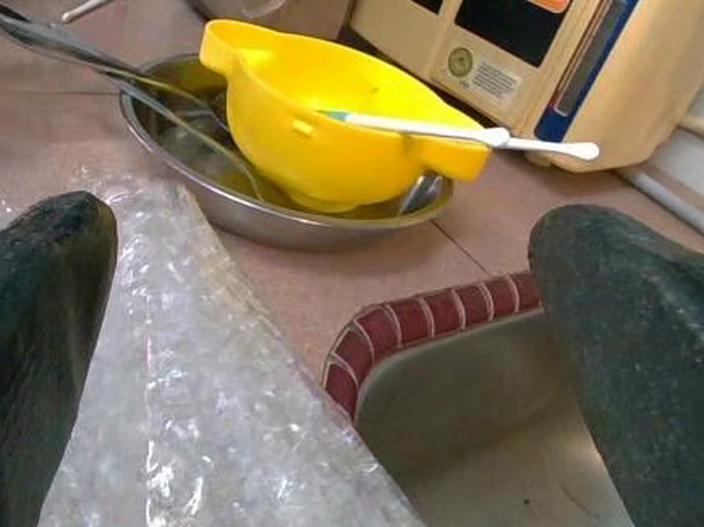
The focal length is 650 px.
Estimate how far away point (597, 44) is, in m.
0.352
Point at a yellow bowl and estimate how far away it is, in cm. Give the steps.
Position in the image: (335, 165)
Edge pixels: (229, 90), (466, 179)
Apparent span = √((466 − 229)² + (179 − 90)²) = 253 px
Physical span ≈ 11.0 cm
Depth = focal length × physical span ÷ apparent span = 650 × 11.0 ÷ 253 = 28.3 cm
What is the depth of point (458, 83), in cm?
42.6
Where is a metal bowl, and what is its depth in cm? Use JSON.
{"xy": [271, 219], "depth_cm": 25.7}
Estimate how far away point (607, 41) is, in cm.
34.8
